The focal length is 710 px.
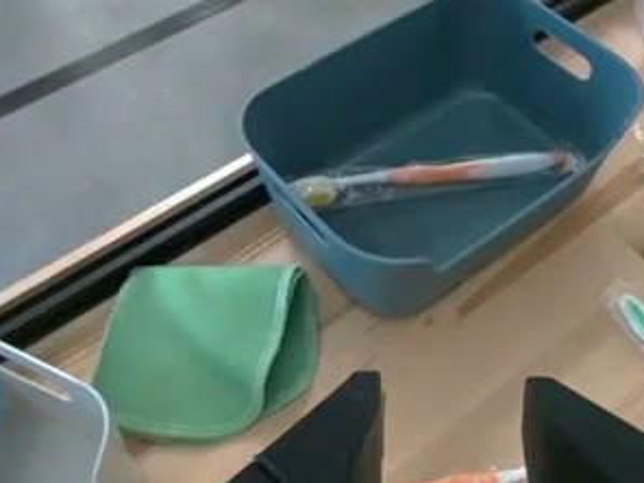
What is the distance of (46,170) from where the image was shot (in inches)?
65.29

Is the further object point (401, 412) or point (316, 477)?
point (401, 412)

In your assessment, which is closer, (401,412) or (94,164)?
(401,412)

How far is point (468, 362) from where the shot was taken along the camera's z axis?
1.230ft

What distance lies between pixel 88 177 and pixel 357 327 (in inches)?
53.81

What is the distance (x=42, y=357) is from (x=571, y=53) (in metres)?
0.40

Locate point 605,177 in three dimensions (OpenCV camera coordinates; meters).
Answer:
(0.183, -0.042, 0.444)

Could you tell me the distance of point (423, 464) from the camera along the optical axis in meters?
0.34

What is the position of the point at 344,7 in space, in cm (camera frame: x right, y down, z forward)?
(6.7, -62.6, 194.5)

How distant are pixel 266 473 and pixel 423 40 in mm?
410

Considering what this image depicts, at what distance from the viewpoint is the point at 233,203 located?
43.7 centimetres

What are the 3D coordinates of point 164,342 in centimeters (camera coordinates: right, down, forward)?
(-8.3, 5.4, 38.2)

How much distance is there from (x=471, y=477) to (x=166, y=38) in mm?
1770

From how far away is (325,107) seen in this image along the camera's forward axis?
42.9 cm

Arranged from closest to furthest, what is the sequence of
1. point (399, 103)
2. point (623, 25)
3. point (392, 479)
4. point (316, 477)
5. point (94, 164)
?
point (316, 477), point (392, 479), point (399, 103), point (623, 25), point (94, 164)

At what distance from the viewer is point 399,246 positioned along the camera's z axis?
1.378 feet

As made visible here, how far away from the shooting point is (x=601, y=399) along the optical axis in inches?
14.00

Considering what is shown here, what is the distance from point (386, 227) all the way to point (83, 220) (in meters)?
1.26

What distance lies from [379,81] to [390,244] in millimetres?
103

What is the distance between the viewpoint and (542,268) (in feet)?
1.33

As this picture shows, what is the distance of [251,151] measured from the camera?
370 mm

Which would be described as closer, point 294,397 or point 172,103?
point 294,397

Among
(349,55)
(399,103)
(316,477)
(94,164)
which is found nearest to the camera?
(316,477)
